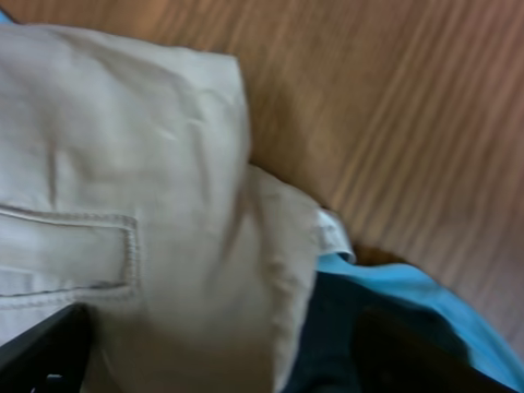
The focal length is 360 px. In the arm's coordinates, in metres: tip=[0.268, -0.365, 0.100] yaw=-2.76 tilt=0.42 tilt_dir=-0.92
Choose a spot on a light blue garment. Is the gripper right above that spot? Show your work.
Light blue garment: at (419, 288)
Spot straight below the gripper: (242, 252)
Offset right in the picture ≈ 0.096 m
Offset up in the picture ≈ -0.016 m
Picture right, in the arm's axes = (cos(yaw), sin(yaw)) = (cos(-2.76), sin(-2.76)) = (-0.928, -0.372)
Picture up, in the arm's axes = (-sin(yaw), cos(yaw)) = (0.372, -0.928)
Move = offset right · picture right + offset up · picture up = 0.096 · (-0.928, -0.372) + (-0.016) · (0.372, -0.928) = (-0.095, -0.021) m
Target = tip + move = (0.268, -0.365) + (-0.095, -0.021) = (0.173, -0.386) m
Length of the move = √((-0.095)² + (-0.021)²) = 0.097 m
Lined up (within 0.02 m)? 0.097 ≥ 0.02, so no
